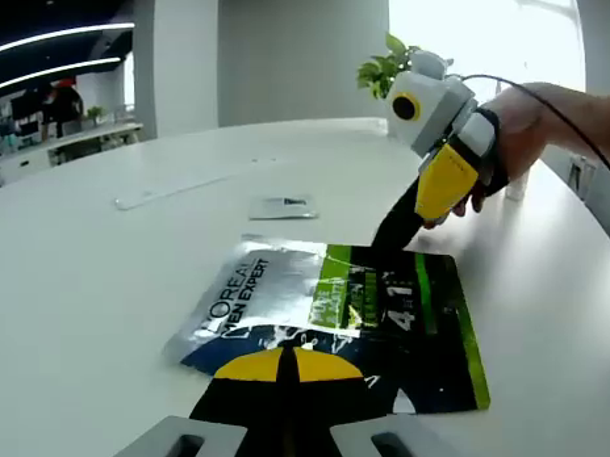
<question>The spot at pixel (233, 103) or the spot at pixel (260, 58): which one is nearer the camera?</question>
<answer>The spot at pixel (260, 58).</answer>
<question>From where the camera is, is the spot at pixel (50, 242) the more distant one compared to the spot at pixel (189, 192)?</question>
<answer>Nope.</answer>
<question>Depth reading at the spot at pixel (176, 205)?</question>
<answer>Approximately 28.7 cm.</answer>
